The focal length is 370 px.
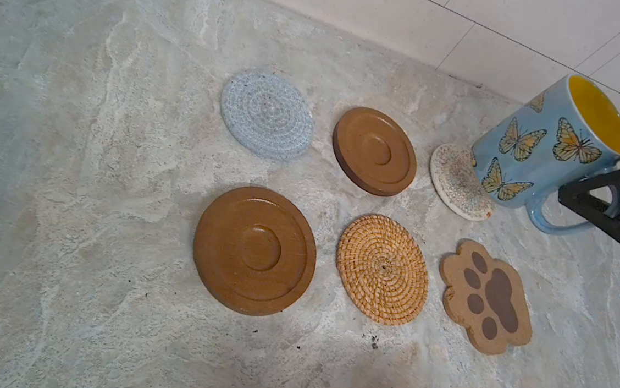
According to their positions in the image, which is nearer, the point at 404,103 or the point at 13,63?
the point at 13,63

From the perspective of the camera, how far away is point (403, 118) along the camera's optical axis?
502 millimetres

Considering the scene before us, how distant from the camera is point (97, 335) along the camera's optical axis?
260 millimetres

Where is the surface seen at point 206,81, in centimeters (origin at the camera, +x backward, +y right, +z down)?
(-39.3, -11.1, -11.2)

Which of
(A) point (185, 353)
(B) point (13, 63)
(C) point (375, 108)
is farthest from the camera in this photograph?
(C) point (375, 108)

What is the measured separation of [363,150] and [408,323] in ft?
0.60

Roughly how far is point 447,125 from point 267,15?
28.8 cm

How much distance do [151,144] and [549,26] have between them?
58.2 centimetres

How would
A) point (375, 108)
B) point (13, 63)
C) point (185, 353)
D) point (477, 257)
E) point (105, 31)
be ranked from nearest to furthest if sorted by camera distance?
point (185, 353) → point (13, 63) → point (105, 31) → point (477, 257) → point (375, 108)

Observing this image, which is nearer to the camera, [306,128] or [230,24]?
[306,128]

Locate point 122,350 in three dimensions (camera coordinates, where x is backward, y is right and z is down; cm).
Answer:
(-26.2, -13.4, 10.4)

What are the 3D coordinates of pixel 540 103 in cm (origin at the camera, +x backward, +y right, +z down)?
(-35.7, 22.0, -8.0)

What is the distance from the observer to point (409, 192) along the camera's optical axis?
44.9 cm

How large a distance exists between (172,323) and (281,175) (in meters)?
0.17

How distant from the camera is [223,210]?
327mm

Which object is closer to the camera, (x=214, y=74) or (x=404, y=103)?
(x=214, y=74)

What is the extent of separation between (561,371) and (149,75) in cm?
54.4

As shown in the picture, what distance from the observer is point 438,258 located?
1.388 ft

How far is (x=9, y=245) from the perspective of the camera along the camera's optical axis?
26.0 cm

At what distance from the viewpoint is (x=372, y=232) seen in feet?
1.29

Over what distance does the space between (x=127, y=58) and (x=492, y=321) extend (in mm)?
461

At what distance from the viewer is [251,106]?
39.5 centimetres

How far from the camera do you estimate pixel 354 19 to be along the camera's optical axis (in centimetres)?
54.8
